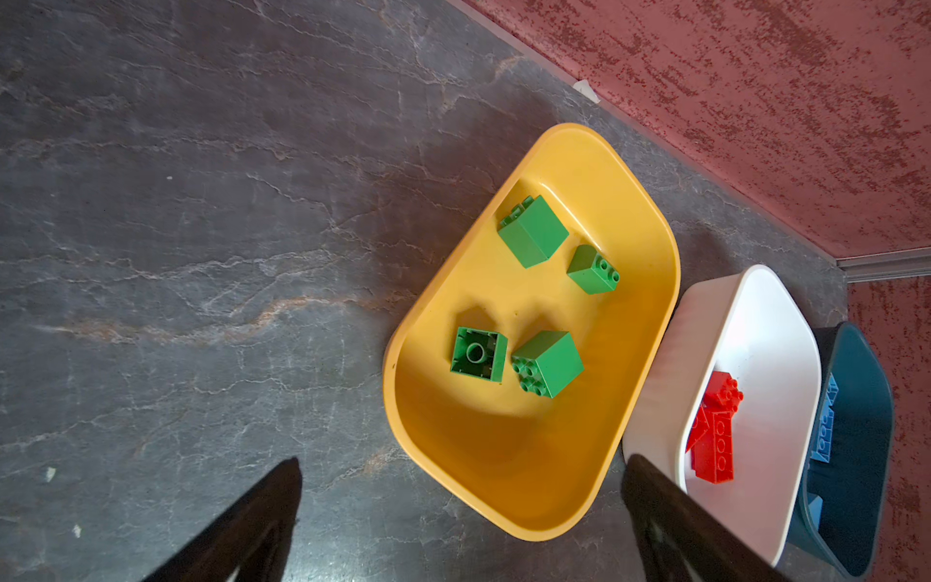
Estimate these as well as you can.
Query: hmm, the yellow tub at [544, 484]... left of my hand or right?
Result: Right.
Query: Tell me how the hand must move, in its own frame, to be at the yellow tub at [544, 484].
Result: Right by 5.9 cm, down by 12.8 cm, forward by 8.4 cm.
